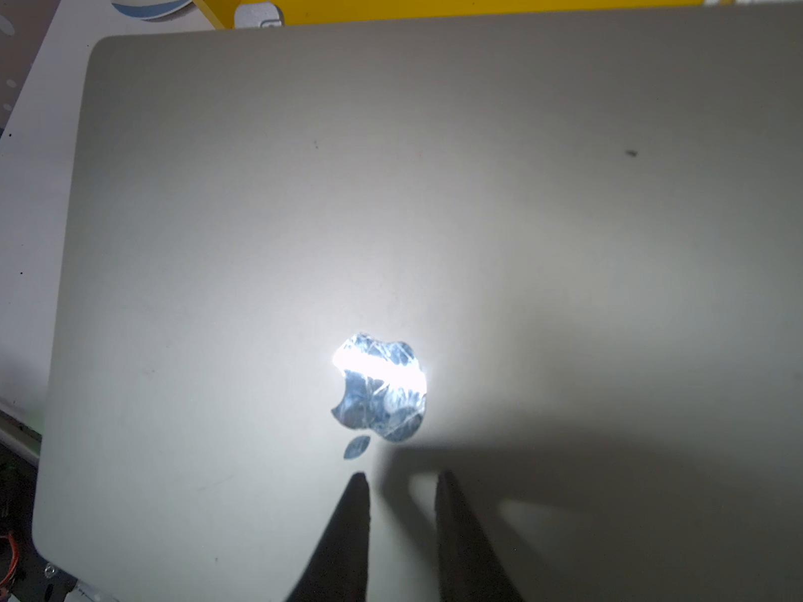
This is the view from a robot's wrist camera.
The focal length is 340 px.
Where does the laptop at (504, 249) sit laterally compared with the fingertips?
Maybe 0.029 m right.
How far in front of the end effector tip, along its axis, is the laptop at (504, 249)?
0.031 m in the pointing direction.
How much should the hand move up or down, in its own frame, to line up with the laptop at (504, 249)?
It's 0.056 m up in the gripper's frame.
